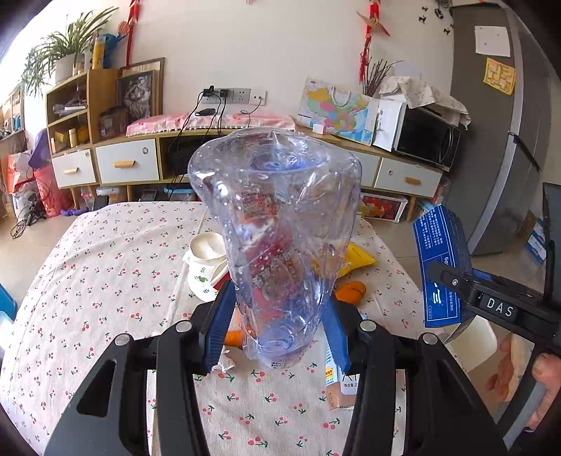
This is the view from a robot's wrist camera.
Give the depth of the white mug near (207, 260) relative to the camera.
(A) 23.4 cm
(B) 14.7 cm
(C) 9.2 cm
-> A
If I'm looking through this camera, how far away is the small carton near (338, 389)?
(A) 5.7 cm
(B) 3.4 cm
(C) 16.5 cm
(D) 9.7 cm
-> C
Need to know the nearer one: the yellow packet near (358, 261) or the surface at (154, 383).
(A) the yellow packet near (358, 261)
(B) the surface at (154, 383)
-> B
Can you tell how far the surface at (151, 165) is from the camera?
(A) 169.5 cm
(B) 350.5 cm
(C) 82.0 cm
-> C
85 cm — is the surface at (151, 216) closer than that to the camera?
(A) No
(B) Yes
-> B
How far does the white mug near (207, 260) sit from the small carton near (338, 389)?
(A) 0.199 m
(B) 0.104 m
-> A
